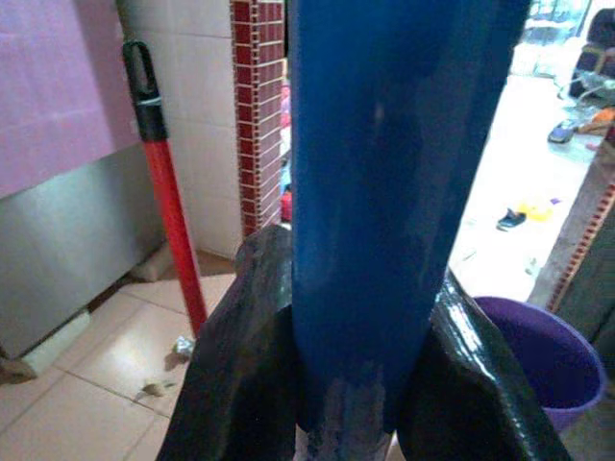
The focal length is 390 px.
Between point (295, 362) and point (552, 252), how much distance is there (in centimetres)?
123.0

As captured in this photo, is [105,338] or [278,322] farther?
[105,338]

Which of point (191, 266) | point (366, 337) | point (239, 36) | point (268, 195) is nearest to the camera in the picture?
point (366, 337)

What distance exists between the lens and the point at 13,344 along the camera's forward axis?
35.00 inches

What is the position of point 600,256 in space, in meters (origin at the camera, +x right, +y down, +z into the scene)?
(0.696, 0.074, 0.918)

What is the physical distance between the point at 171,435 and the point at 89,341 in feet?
3.835

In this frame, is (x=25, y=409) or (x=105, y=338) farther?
(x=105, y=338)

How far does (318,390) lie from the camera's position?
0.209 feet

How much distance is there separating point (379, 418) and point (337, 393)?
0.011m

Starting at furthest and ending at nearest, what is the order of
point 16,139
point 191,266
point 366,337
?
point 16,139
point 191,266
point 366,337

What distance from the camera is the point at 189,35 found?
1024mm

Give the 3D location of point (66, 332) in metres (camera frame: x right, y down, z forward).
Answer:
(-0.623, 0.277, 1.001)

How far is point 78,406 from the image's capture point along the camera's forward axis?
0.893 m

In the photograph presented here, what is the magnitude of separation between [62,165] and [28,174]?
3.17 inches

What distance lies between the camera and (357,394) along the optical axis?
6.2 centimetres

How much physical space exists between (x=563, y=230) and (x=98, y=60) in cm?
127.2

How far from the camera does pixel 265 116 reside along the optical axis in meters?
1.105

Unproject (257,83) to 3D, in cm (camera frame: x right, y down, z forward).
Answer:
(-13.2, -37.5, 101.9)

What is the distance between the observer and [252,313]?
0.061m

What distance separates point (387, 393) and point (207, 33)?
1.111 m

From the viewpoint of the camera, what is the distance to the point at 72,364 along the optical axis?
98.0 cm

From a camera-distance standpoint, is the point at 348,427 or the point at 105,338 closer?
the point at 348,427

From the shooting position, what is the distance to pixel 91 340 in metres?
1.042
